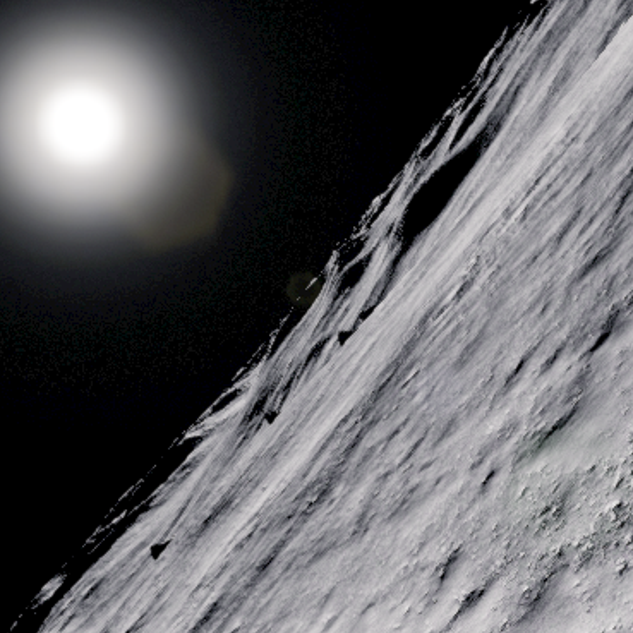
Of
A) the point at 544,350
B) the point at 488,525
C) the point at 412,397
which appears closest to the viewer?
the point at 488,525

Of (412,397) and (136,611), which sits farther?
(136,611)

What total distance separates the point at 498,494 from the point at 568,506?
1573 mm

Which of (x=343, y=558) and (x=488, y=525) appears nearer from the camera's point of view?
(x=488, y=525)

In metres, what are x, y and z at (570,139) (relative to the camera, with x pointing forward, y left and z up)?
(18.39, -8.79, 6.07)

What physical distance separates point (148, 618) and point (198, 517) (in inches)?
580

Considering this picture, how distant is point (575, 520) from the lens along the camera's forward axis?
5.52 metres

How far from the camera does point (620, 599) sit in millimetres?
4300

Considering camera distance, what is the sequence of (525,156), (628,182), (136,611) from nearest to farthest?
(628,182) → (525,156) → (136,611)

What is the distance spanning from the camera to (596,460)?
19.3 feet

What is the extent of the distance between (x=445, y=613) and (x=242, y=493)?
30.8 meters

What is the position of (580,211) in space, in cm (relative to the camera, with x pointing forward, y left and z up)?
(1224, -612, 240)

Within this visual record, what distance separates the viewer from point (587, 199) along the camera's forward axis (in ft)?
40.6

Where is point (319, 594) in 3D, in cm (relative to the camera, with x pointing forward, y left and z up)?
(1093, -11, -561)

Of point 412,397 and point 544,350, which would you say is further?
point 412,397

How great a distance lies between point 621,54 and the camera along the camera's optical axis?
19923mm

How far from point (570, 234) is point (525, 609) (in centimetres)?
895

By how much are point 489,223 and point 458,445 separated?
567 inches

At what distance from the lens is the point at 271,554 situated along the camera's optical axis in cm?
1702

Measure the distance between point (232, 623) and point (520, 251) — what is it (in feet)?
42.9

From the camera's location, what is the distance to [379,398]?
1856cm

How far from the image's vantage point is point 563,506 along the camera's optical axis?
5852 mm

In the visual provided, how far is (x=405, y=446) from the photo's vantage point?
1258 centimetres
